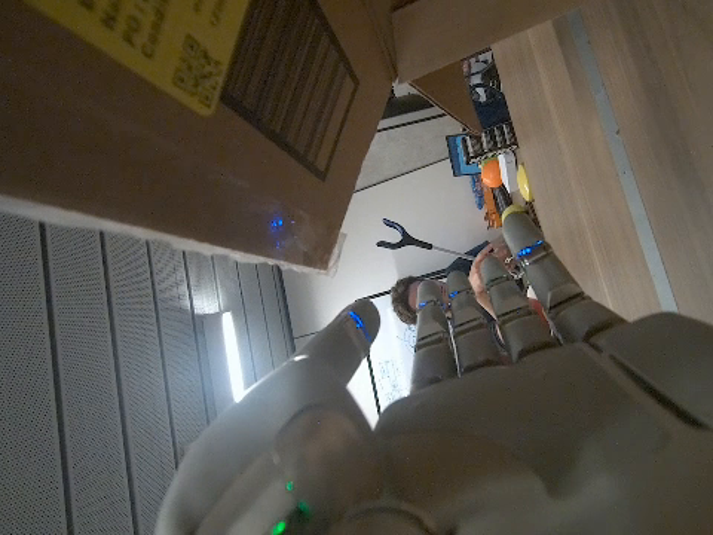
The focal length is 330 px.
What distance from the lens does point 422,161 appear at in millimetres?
2273

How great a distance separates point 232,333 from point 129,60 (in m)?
1.965

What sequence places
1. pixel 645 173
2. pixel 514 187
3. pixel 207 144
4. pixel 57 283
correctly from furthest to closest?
pixel 57 283, pixel 514 187, pixel 645 173, pixel 207 144

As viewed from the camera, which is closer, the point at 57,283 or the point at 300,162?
the point at 300,162

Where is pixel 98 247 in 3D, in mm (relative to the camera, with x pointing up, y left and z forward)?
(70, 1046, 1495)

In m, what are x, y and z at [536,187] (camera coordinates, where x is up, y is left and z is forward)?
(0.102, -0.255, 0.441)

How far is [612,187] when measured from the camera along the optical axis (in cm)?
23.1

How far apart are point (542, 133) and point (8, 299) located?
5.186 feet

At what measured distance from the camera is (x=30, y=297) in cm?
124.8

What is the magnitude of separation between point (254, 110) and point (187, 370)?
189.0 cm

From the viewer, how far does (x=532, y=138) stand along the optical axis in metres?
0.407

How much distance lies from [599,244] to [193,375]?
188.1 centimetres

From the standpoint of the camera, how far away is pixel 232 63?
9.6 centimetres

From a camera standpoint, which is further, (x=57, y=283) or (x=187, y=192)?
(x=57, y=283)

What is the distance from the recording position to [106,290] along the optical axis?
1476 millimetres

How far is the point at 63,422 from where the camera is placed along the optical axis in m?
1.237

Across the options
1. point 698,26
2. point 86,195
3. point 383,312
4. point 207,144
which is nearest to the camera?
point 86,195

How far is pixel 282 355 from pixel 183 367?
31.37 inches

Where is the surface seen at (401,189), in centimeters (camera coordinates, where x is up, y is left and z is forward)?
(51.0, -33.8, 236.6)

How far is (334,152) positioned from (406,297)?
1.318 metres

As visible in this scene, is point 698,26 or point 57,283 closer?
point 698,26

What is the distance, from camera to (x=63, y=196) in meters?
0.071

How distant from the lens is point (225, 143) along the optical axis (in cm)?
9.9
